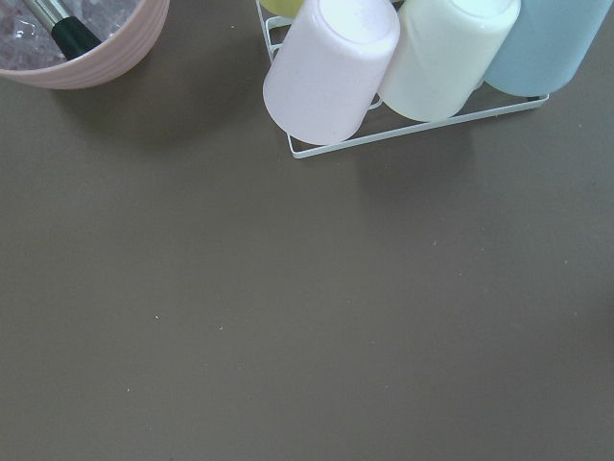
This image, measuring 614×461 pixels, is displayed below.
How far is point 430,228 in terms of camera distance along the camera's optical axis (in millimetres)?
384

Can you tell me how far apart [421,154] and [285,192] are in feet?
0.41

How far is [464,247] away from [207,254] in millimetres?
222

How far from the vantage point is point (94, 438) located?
37.6cm

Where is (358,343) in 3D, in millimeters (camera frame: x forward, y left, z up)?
(375, -43, -92)

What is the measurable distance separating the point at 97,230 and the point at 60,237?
0.111ft

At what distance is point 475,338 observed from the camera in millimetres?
370

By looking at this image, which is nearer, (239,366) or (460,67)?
(460,67)

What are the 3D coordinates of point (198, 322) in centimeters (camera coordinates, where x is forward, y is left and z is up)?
(38.4, 9.4, -7.7)

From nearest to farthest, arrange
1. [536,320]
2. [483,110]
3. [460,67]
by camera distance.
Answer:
[460,67], [536,320], [483,110]

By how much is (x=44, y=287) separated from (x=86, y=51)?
0.674 feet

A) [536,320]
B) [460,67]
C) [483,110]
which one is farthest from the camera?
[483,110]

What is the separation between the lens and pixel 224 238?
1.287 ft

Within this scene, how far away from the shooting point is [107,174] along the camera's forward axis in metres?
0.41

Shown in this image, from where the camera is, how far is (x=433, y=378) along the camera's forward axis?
1.206ft

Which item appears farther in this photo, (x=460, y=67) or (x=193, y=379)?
(x=193, y=379)

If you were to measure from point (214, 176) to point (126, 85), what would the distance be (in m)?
0.12

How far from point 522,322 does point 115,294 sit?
0.35 m

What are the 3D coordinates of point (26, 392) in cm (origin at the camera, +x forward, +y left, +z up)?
(38.4, 24.3, -13.8)

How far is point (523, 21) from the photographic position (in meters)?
0.26

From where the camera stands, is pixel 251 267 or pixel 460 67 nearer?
pixel 460 67

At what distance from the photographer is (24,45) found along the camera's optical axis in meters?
0.38

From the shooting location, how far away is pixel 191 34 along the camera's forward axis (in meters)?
0.42
